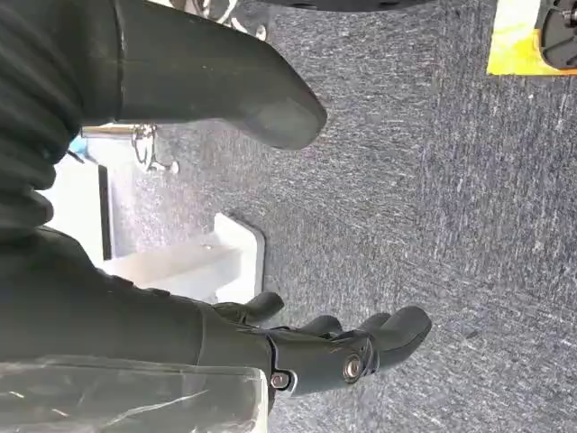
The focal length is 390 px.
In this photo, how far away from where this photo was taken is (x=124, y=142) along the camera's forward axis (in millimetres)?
1555

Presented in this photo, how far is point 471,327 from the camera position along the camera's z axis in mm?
492

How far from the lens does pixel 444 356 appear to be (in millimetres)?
527

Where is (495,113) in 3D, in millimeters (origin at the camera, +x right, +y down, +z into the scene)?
(249, -124, 447)

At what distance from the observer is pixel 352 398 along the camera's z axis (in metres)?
0.68

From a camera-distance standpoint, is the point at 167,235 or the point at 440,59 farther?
the point at 167,235

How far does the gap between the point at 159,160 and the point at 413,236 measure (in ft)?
3.20

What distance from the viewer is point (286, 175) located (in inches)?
30.69

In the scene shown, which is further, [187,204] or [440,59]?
[187,204]

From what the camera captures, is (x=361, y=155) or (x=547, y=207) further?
(x=361, y=155)

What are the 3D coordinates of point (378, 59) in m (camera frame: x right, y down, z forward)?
(0.137, -0.238, 0.580)

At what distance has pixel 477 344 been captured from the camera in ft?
1.60

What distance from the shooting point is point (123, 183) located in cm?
161.4

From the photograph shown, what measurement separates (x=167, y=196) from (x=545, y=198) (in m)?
1.09

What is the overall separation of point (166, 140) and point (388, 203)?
2.846ft

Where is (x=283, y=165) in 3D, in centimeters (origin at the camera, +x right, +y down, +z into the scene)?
(-0.8, -10.2, 78.4)

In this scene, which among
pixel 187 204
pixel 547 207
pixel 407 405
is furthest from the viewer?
pixel 187 204

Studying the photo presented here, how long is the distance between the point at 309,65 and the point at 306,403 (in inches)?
25.91

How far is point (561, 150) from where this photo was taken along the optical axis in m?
0.40

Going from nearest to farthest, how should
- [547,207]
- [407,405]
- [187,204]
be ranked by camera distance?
[547,207]
[407,405]
[187,204]

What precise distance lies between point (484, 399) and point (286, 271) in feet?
1.41

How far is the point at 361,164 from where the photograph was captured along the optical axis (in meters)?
0.62

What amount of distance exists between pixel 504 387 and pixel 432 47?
451mm
